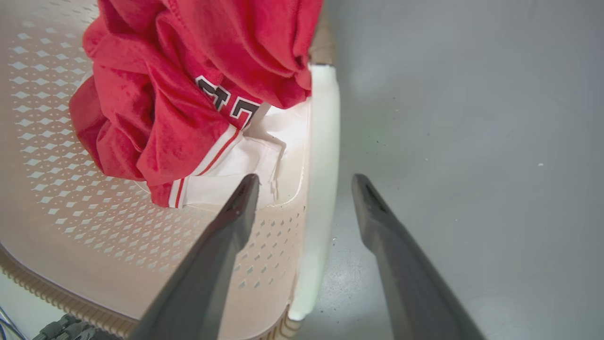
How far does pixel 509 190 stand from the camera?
232 mm

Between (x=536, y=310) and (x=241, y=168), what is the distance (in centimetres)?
38.0

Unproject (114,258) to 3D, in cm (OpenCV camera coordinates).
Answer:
(-18.2, 9.0, 22.5)

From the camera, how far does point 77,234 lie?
235mm

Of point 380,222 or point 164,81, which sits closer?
point 380,222

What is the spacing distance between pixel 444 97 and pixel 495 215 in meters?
0.136

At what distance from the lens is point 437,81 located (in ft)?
0.735

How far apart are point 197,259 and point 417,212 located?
0.252 metres

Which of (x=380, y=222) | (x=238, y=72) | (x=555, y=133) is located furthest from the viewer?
(x=555, y=133)

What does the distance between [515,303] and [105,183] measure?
0.511 metres

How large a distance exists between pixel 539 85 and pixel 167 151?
0.352 metres

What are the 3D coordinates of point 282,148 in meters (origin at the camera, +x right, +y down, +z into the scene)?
(-0.020, -0.024, 0.278)

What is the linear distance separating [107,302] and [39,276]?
6.5 cm

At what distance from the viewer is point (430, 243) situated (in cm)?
26.5

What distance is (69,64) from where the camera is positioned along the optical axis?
23.1 centimetres

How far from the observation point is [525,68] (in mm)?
205

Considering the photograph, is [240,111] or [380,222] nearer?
[380,222]

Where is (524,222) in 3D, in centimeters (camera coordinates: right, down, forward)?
(23.4, 5.7, 23.5)

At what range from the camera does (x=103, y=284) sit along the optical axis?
193mm

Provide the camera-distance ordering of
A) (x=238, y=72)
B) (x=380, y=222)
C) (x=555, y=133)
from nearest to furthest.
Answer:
1. (x=380, y=222)
2. (x=238, y=72)
3. (x=555, y=133)

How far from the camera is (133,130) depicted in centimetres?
22.3

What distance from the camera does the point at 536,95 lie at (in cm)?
20.9

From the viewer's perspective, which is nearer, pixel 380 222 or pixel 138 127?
pixel 380 222
